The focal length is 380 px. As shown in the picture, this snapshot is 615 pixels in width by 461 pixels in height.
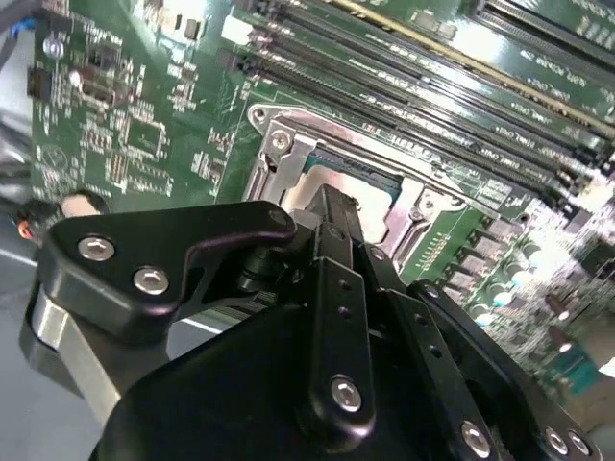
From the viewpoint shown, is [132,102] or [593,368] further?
[593,368]

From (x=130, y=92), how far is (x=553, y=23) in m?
0.164

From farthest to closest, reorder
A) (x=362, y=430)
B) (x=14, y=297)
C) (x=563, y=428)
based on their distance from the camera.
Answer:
(x=14, y=297)
(x=563, y=428)
(x=362, y=430)

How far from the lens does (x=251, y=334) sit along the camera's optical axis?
0.075 metres

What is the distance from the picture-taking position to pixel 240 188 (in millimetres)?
179

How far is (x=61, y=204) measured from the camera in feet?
0.631

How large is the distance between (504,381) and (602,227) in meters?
0.124

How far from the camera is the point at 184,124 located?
167mm

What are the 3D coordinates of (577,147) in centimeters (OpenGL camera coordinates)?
(10.9, 3.3, -15.1)

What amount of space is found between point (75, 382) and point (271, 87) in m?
0.124

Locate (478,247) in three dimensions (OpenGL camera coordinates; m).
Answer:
(0.079, -0.009, -0.173)

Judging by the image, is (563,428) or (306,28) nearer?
(563,428)

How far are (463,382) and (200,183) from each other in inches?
5.57

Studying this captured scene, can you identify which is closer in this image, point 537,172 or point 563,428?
point 563,428

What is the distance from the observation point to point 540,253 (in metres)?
0.171

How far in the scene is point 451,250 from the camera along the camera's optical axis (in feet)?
0.603

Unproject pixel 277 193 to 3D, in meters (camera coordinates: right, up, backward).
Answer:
(-0.013, 0.016, -0.171)

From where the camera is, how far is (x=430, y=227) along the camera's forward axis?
0.178m

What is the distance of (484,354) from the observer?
0.322 feet

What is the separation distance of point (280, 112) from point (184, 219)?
0.084 meters

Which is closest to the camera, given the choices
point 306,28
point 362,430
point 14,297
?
point 362,430

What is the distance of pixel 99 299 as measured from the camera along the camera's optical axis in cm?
6.5

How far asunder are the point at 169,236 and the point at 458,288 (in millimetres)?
153
